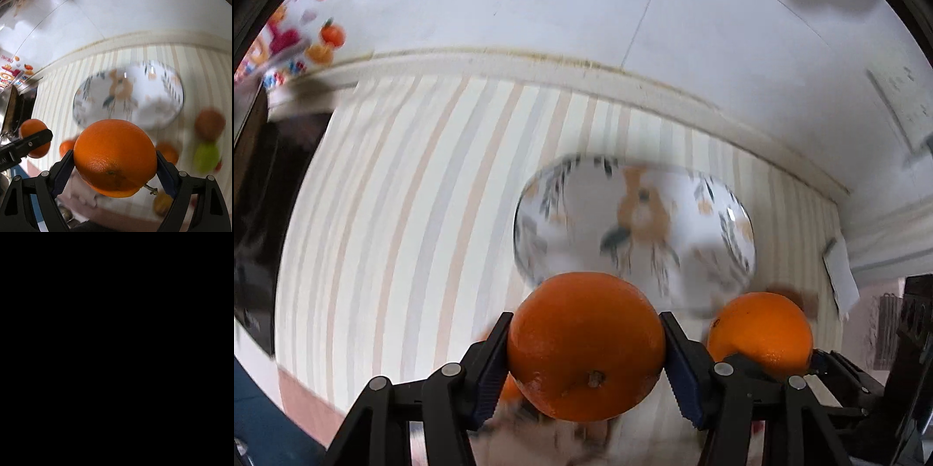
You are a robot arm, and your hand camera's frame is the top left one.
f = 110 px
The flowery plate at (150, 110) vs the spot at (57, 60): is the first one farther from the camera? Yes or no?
no
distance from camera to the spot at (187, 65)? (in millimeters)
I'd estimate 220 mm.
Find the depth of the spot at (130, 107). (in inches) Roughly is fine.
The camera is 10 in from the spot at (130, 107).
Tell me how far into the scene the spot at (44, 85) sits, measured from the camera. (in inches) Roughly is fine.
18 in or so.
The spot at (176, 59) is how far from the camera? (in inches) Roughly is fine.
It's roughly 9 in from the lens.
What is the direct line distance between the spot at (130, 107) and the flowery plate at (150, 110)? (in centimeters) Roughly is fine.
Straight line: 5 cm.
